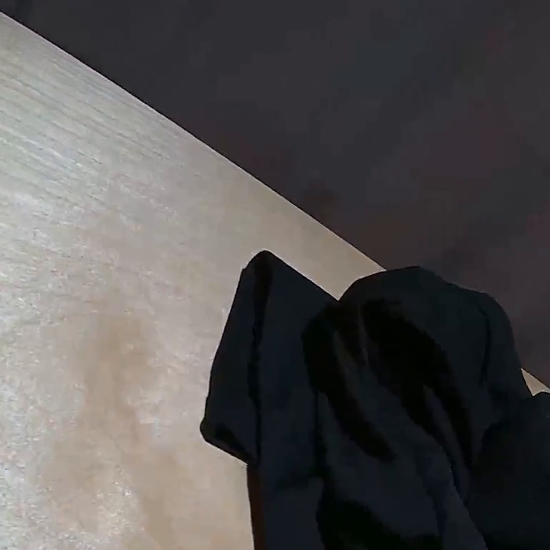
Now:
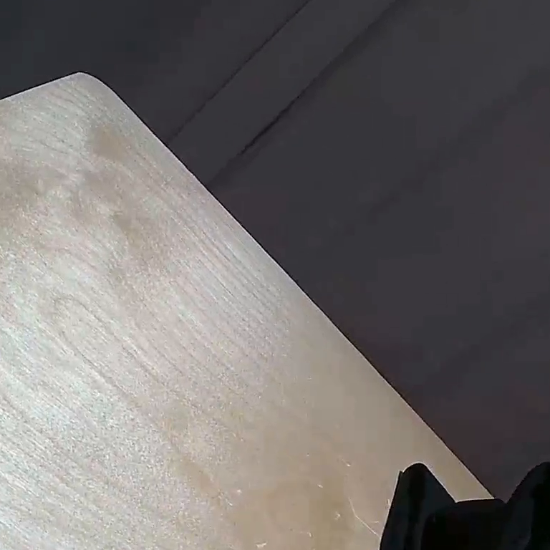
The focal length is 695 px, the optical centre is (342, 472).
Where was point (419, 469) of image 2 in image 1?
[259, 272]
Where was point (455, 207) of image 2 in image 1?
out of view
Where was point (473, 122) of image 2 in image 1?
out of view
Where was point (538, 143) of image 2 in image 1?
out of view
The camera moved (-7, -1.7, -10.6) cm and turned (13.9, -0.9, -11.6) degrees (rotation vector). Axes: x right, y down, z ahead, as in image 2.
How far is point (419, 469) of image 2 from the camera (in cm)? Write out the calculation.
In image 1: (259, 272)
Lens distortion: small
With the camera's turn undone = (259, 272) rotated by (-13.9, 0.9, 11.6) degrees = (297, 434)
Parallax in x = 297 - 419 = -122 px
Pixels from centre = 297 - 342 = -45 px
Depth = (focal length × move right - pixels from centre × move ahead) / parallax = (695 × (-7) - (-45) × (-10.6)) / (-122) = (-4865 - 477) / (-122) = -5342 / (-122) = 43.8 cm
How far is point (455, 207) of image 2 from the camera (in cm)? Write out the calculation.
In image 1: out of view, so can't triangulate
Depth by eye ≈ 95.3 cm
